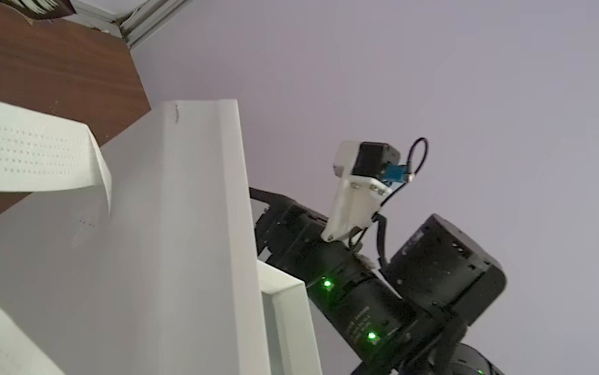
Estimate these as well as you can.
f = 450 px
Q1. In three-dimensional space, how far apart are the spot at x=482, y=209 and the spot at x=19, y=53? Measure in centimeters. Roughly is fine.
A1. About 60 centimeters.

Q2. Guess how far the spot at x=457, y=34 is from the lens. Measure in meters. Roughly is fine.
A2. About 0.67 meters.

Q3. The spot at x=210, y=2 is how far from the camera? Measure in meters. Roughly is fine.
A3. About 0.76 meters.

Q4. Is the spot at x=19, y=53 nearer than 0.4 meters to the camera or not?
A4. No.

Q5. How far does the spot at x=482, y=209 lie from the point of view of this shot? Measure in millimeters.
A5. About 653 millimeters.

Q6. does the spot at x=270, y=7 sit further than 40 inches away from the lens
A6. No.

